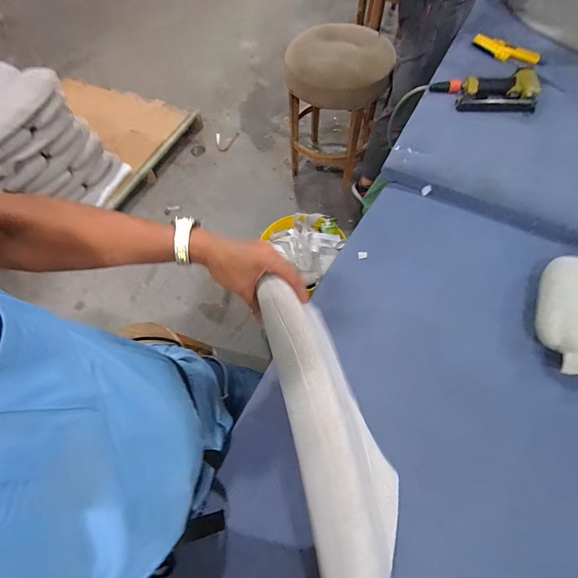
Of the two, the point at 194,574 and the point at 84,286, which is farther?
the point at 84,286

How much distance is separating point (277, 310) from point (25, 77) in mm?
1685

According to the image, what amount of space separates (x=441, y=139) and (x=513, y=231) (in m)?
0.281

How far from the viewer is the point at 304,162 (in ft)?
5.957

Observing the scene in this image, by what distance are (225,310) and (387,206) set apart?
95.4cm

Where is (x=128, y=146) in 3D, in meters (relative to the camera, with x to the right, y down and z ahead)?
(-0.963, -0.856, 1.930)

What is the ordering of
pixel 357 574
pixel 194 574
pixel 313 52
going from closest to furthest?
pixel 357 574, pixel 194 574, pixel 313 52

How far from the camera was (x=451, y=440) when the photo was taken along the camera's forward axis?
52.9 cm

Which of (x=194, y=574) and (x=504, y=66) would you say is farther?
(x=504, y=66)

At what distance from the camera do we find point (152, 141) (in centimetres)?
192.7

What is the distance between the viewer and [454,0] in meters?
0.884

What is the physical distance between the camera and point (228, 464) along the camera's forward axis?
1.740 ft

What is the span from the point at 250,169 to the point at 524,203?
1.501 metres

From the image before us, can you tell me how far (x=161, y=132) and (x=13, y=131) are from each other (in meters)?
0.817

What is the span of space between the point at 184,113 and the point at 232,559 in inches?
84.05

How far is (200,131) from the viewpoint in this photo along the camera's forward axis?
200.6 cm

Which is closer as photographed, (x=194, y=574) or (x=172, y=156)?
(x=194, y=574)

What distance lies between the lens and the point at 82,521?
0.240m

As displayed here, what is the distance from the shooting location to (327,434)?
0.318m

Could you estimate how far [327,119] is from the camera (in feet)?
6.516

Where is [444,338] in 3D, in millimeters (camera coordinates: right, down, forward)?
(280, 89, 577)

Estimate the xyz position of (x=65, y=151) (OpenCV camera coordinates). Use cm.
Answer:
(-99.9, -61.5, 143.3)

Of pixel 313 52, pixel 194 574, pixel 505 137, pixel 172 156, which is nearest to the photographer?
pixel 194 574
